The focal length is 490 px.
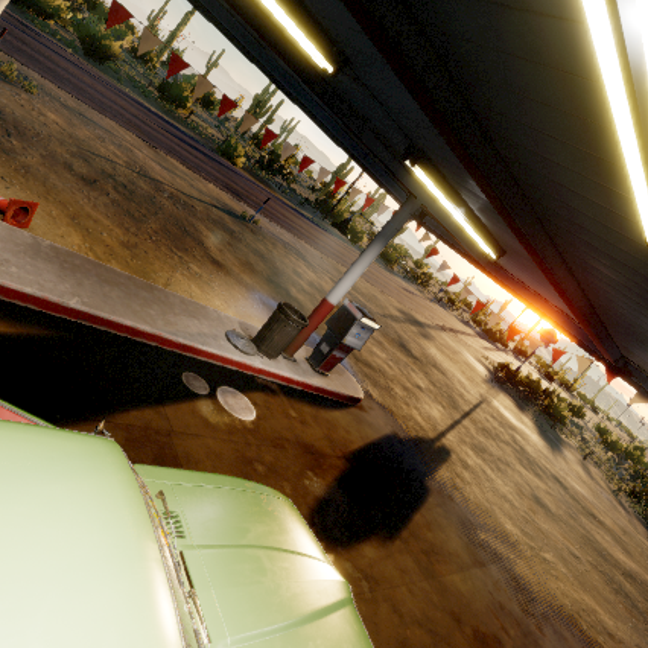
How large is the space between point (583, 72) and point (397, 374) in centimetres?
1368

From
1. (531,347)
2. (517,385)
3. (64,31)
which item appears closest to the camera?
(531,347)

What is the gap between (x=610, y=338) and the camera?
7490mm

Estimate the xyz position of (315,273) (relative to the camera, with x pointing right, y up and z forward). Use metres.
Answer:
(-0.25, 1.97, 18.17)

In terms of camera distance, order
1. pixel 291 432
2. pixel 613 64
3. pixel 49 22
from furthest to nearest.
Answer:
pixel 49 22 > pixel 291 432 > pixel 613 64

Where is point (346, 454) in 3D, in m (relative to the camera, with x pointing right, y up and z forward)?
(0.41, -2.14, 8.40)

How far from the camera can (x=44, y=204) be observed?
8.11 metres

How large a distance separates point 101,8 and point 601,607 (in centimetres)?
5558

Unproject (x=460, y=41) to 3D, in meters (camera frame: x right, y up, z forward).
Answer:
(0.75, 1.54, 2.48)

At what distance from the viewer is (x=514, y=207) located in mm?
4163

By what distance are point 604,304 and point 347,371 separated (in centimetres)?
662

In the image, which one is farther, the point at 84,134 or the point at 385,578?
the point at 84,134

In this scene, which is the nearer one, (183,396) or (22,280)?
(22,280)

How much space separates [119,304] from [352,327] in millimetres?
4348

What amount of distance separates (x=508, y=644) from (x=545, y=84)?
7529 millimetres

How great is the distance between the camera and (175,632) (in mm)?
2242

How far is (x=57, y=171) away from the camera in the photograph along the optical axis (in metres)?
9.50

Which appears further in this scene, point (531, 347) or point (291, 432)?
point (531, 347)

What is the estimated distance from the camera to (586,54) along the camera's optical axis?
1.77m

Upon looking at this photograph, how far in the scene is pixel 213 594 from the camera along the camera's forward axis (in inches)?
120

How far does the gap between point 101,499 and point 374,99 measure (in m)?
4.50

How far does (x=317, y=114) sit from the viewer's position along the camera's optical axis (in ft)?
30.4

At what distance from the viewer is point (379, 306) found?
22.2 meters
